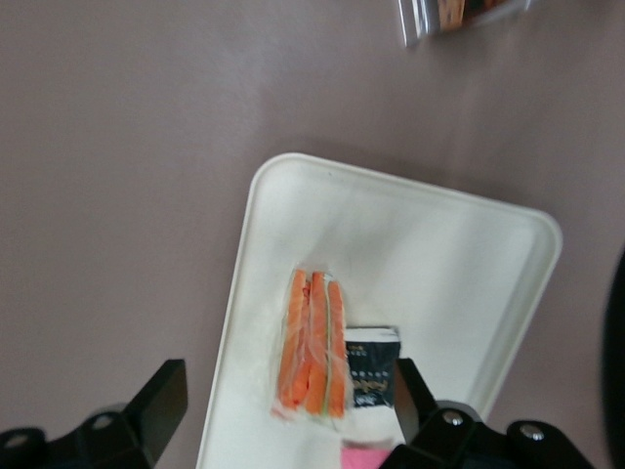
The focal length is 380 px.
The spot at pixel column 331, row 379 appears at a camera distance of 0.242 m.
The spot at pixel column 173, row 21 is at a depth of 0.264 m.
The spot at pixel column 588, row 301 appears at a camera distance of 0.347 m.
